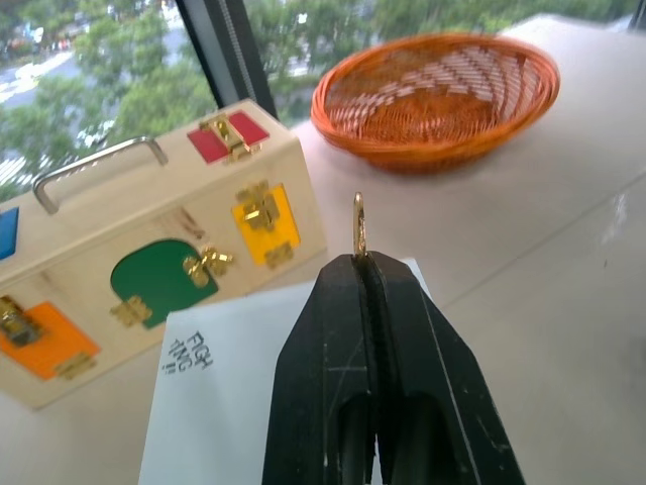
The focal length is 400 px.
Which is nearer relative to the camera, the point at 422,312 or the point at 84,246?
the point at 422,312

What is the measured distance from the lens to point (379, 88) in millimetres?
529

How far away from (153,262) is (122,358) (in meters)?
0.097

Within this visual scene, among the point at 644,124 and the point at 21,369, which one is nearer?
the point at 21,369

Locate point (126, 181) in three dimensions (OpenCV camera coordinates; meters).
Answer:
(-0.153, -0.047, 0.310)

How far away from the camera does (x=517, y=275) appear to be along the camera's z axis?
335mm

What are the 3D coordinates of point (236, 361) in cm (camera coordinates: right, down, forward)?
(-3.4, 4.7, 15.6)

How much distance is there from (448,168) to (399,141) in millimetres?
74

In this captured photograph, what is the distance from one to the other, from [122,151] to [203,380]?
250 millimetres

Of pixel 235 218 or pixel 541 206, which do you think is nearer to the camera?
pixel 235 218

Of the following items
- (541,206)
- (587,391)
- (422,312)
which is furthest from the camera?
(541,206)

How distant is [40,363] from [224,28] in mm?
800

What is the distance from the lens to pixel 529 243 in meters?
0.358

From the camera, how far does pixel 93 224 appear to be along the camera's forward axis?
276mm

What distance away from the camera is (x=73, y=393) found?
1.047 ft

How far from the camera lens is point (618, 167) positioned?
40.5 centimetres

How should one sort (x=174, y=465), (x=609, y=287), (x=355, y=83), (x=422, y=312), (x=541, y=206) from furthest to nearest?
1. (x=355, y=83)
2. (x=541, y=206)
3. (x=609, y=287)
4. (x=174, y=465)
5. (x=422, y=312)

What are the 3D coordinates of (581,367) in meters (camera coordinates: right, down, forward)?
(0.180, 0.087, 0.271)

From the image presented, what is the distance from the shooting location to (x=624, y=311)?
11.57 inches

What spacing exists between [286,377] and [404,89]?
1.759ft

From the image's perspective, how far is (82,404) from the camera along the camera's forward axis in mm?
311

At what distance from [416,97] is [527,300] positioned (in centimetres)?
32.2

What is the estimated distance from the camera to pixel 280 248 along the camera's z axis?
35.8 centimetres
